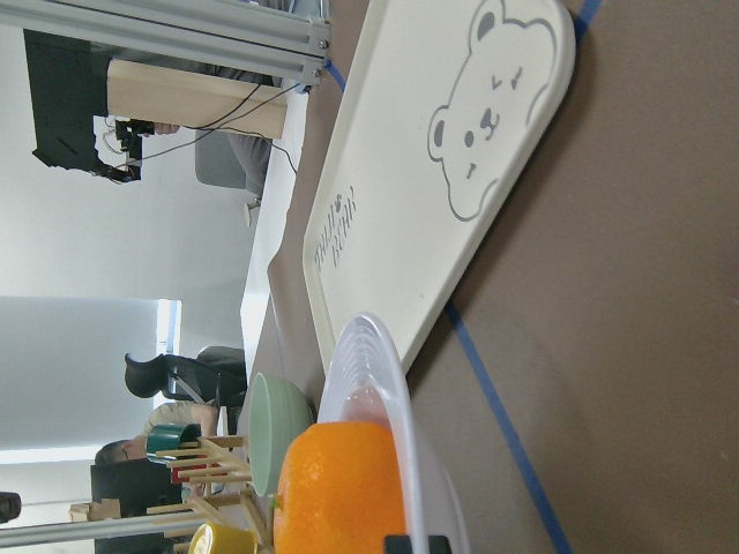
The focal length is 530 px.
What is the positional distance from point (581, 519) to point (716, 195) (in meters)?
0.140

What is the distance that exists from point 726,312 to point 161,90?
1.255 metres

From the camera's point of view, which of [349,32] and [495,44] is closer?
[495,44]

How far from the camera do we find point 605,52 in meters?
0.223

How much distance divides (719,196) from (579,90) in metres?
0.086

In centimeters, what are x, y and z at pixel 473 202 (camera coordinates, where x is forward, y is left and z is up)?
(30.7, -6.0, 4.2)

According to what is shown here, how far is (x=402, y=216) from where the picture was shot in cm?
39.8

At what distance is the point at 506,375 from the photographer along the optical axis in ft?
0.905

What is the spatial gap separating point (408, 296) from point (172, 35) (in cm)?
38.3

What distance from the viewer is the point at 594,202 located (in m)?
0.226

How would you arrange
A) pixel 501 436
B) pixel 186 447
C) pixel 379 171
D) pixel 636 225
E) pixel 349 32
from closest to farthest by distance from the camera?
1. pixel 636 225
2. pixel 501 436
3. pixel 379 171
4. pixel 349 32
5. pixel 186 447

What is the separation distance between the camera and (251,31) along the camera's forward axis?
1.827 ft

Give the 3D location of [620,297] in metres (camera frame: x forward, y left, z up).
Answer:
(0.210, -0.099, -0.009)

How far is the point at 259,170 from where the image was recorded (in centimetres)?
157.1

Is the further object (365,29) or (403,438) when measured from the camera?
(365,29)

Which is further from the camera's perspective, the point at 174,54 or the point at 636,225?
the point at 174,54

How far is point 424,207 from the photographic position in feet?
1.196

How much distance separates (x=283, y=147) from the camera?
1.287m

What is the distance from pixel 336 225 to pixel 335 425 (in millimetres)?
357

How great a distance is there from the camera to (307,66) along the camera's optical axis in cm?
58.9

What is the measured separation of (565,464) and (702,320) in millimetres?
92

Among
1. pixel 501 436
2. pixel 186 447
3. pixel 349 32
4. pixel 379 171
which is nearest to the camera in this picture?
pixel 501 436

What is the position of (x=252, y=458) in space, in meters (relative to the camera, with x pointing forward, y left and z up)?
(0.650, 0.143, -0.224)
